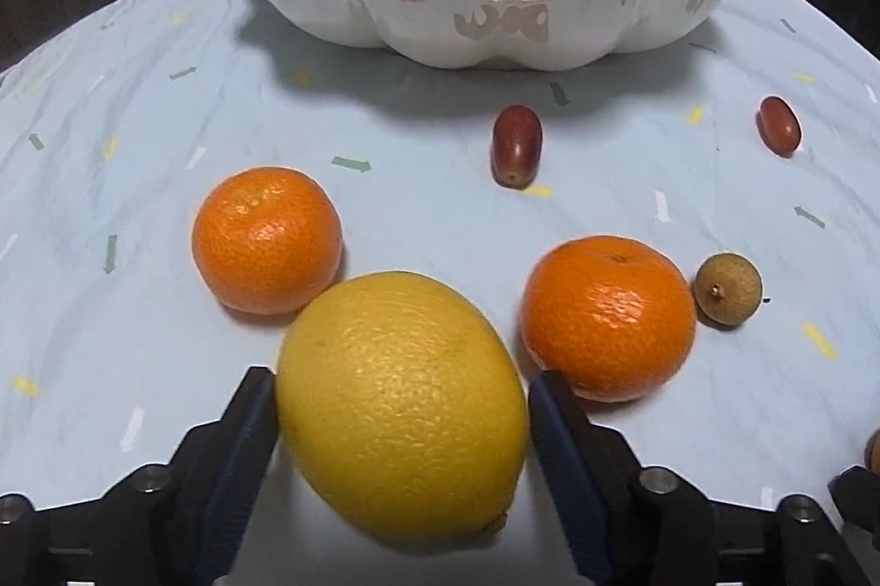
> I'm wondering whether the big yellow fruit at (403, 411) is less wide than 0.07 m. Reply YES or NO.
YES
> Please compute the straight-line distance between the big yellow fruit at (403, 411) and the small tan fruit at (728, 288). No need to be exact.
approx. 0.11 m
